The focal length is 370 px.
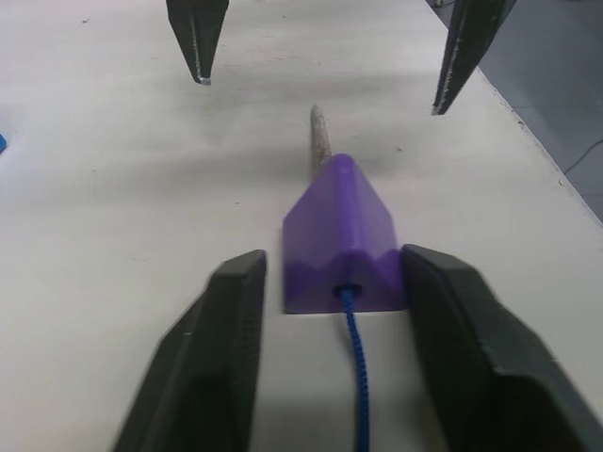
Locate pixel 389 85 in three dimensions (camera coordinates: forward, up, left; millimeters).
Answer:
(169, 64, -40)

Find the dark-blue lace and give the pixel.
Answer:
[362, 388]

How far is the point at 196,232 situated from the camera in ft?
0.38

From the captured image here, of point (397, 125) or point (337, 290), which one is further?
point (397, 125)

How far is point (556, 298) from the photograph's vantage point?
0.10 m

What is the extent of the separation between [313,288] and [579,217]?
0.09m

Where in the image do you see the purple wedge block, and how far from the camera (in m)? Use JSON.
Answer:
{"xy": [342, 240], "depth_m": 0.079}

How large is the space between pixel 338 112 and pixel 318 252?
3.51 inches

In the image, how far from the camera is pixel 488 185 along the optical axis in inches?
4.95

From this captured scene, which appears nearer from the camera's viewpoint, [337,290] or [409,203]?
[337,290]

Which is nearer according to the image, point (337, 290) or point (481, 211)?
point (337, 290)

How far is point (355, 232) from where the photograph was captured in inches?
3.13

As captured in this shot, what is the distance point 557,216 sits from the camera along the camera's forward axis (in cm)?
11.6

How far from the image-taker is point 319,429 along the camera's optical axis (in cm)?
8.0

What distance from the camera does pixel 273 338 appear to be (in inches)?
3.71

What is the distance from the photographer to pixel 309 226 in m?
0.09

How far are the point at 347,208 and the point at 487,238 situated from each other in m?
0.05

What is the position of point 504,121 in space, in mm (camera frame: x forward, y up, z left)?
(149, 42, -82)

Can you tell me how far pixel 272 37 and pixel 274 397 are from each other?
0.19 meters
